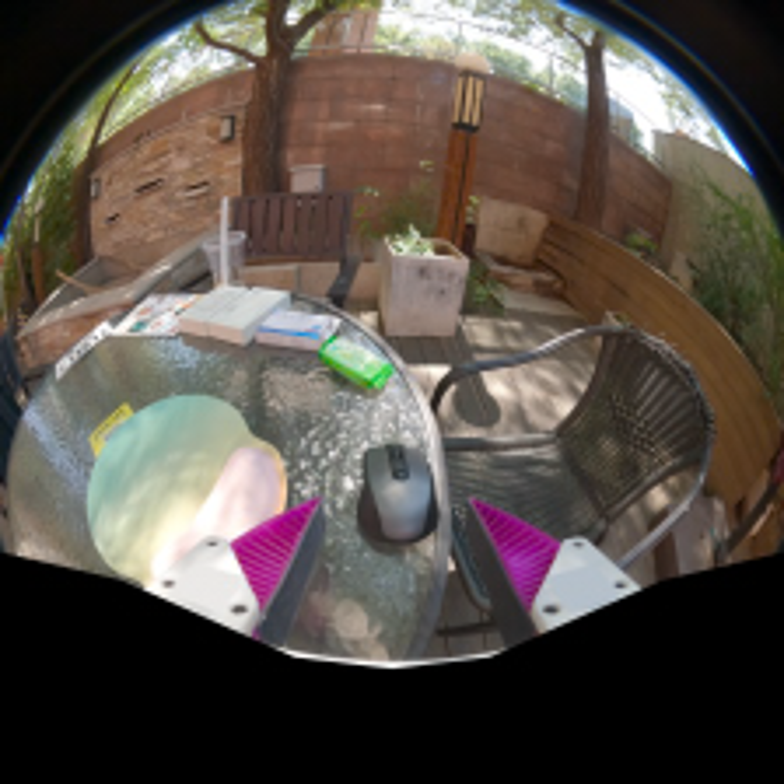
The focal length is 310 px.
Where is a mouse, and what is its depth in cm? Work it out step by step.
Location: (397, 495)
Opposite edges: (362, 495), (432, 495)
Size in the image = 432 − 362 = 70 px
Real size ≈ 5.4 cm
Distance from the camera = focal length × real size / size in the image = 310 × 5.4 / 70 = 23.9 cm
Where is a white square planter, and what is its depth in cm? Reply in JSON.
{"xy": [418, 295], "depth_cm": 161.6}
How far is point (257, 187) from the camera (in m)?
2.225
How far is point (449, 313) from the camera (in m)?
1.711
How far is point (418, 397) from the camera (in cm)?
33.9
